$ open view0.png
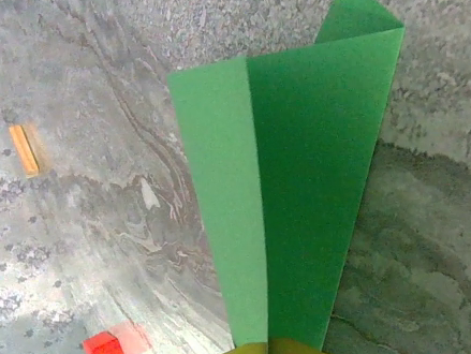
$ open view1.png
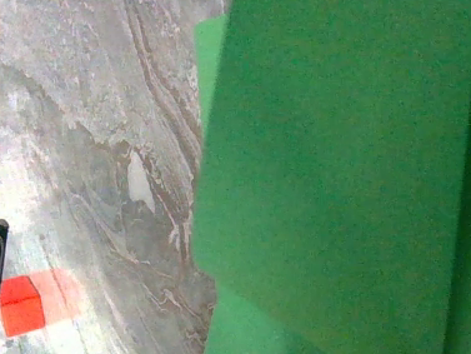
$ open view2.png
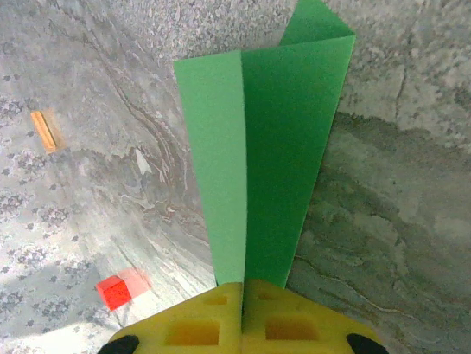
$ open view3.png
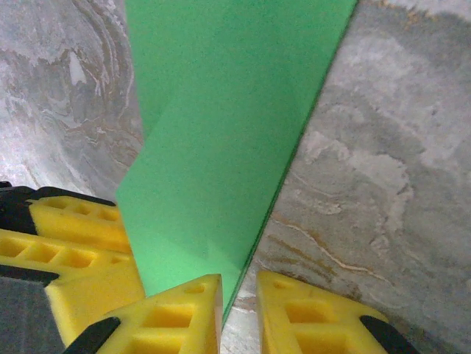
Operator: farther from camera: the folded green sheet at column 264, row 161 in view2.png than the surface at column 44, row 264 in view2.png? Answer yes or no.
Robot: No.
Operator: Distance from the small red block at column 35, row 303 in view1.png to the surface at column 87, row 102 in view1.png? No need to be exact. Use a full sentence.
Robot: As the crow flies, the surface at column 87, row 102 in view1.png to the small red block at column 35, row 303 in view1.png is 277 millimeters.
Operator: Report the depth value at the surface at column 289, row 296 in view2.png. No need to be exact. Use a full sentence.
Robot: The camera is separated from the surface at column 289, row 296 in view2.png by 80 millimeters.
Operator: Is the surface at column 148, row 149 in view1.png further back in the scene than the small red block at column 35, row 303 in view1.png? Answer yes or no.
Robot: No.
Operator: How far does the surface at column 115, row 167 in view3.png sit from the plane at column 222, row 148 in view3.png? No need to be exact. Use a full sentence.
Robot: The distance of the plane at column 222, row 148 in view3.png from the surface at column 115, row 167 in view3.png is about 88 millimeters.
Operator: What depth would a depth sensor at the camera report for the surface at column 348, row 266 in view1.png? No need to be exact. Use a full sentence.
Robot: The surface at column 348, row 266 in view1.png appears at a camera distance of 72 millimeters.
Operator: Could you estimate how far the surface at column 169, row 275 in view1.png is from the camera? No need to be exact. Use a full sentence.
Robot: The surface at column 169, row 275 in view1.png has a depth from the camera of 147 millimeters.
